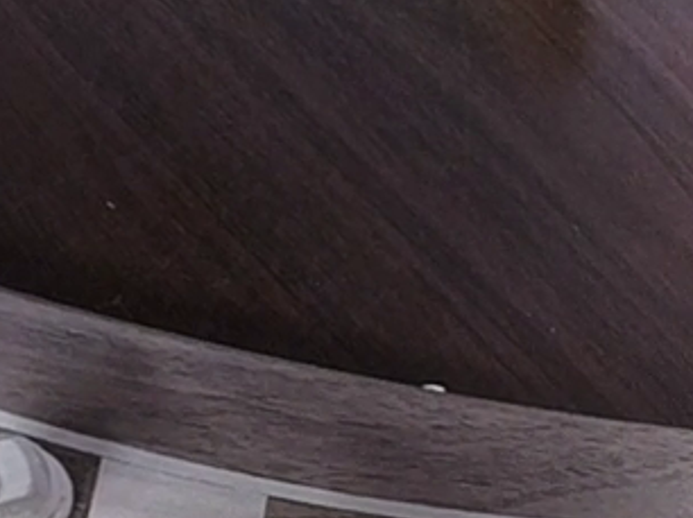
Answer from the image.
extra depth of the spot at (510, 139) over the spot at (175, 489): 6.9 centimetres
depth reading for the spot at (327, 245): 18.1 centimetres
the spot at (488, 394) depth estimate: 17.6 centimetres
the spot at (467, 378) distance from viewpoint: 17.6 centimetres
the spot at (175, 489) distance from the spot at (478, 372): 7.7 centimetres
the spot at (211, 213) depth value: 17.8 centimetres
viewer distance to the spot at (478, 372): 17.7 centimetres
